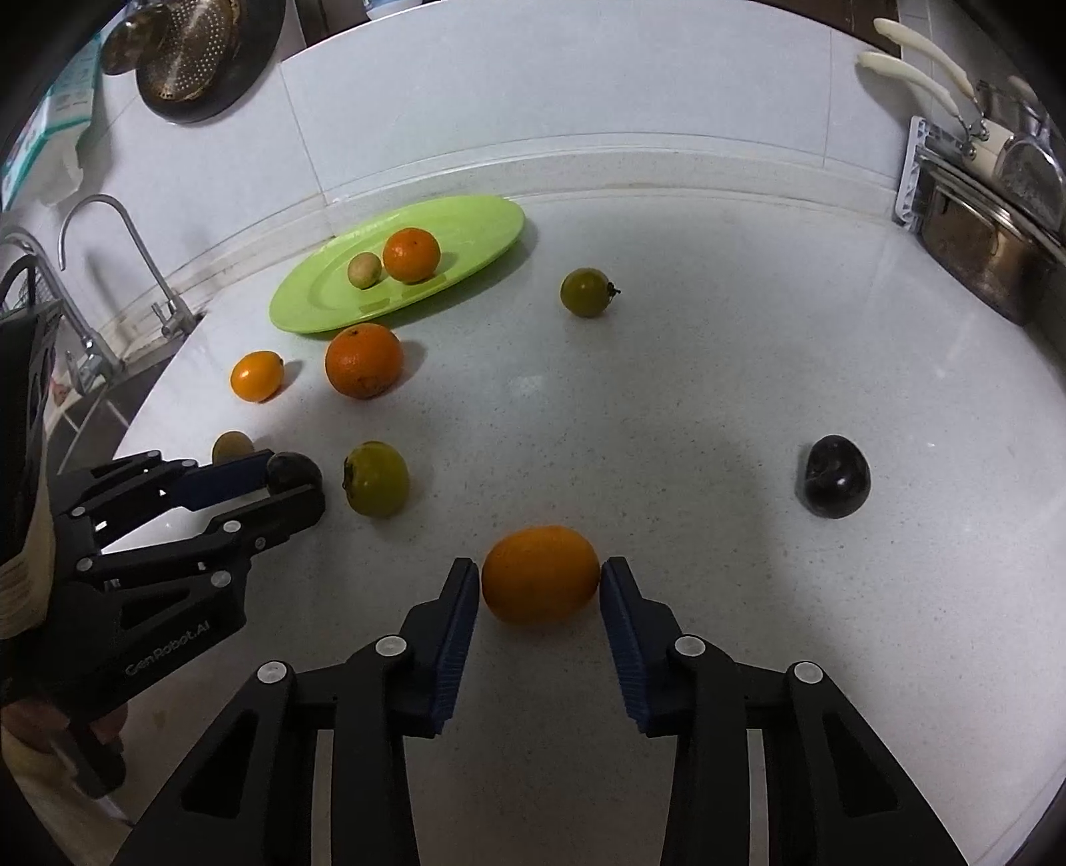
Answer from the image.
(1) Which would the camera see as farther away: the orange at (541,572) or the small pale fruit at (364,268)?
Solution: the small pale fruit
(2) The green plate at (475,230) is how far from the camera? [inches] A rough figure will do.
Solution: 12 inches
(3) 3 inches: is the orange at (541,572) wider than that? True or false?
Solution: false
